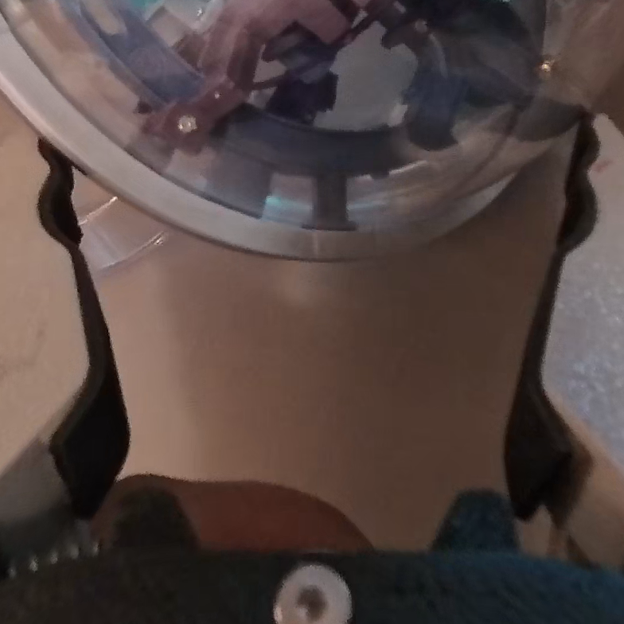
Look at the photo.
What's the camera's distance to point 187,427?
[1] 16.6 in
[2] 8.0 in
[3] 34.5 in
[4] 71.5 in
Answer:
2
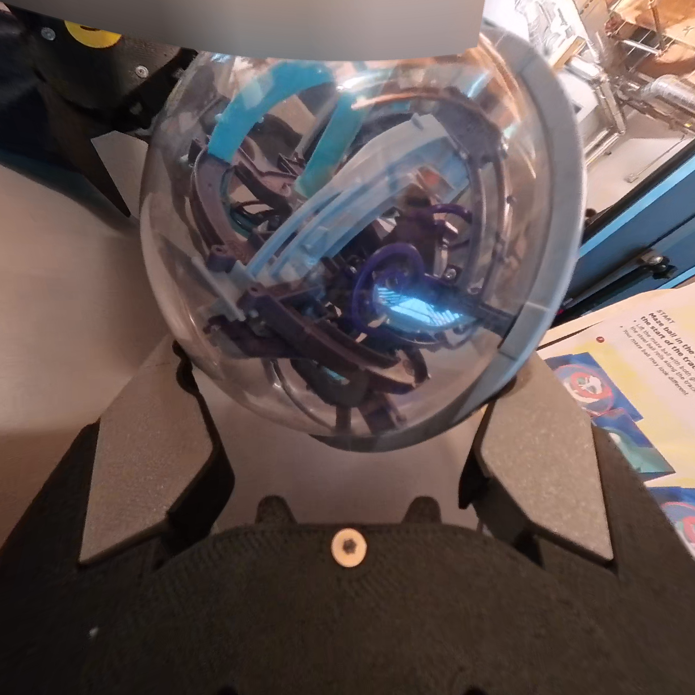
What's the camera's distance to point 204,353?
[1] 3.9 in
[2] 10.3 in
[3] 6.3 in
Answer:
1
